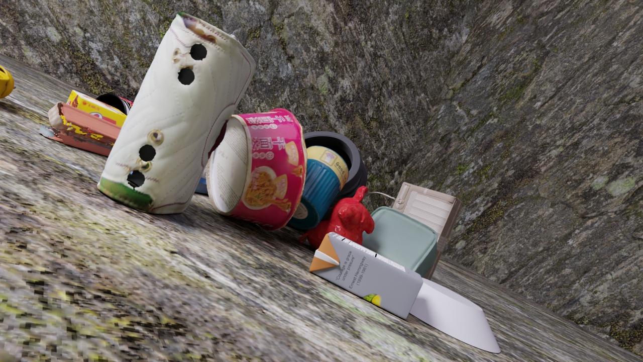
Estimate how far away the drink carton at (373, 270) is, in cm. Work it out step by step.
Edges: (316, 250), (415, 299)
True span ≈ 13.3 cm
Span in pixels = √((415 - 316)² + (299 - 250)²) = 110 px
Focal length ≈ 460 px
Depth = focal length · true span / span in pixels = 460 · 13.3 / 110 = 55.6 cm
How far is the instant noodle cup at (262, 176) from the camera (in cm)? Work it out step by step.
Edges: (275, 108), (274, 229)
True span ≈ 17.0 cm
Span in pixels = √((275 - 274)² + (229 - 108)²) = 121 px
Depth = focal length · true span / span in pixels = 460 · 17.0 / 121 = 64.6 cm
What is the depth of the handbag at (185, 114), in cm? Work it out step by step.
Edges: (222, 30), (132, 207)
True span ≈ 21.9 cm
Span in pixels = √((222 - 132)² + (207 - 30)²) = 199 px
Depth = focal length · true span / span in pixels = 460 · 21.9 / 199 = 50.6 cm
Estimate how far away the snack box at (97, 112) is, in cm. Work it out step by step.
Edges: (66, 102), (121, 126)
True span ≈ 10.1 cm
Span in pixels = √((121 - 66)² + (126 - 102)²) = 60 px
Depth = focal length · true span / span in pixels = 460 · 10.1 / 60 = 77.4 cm
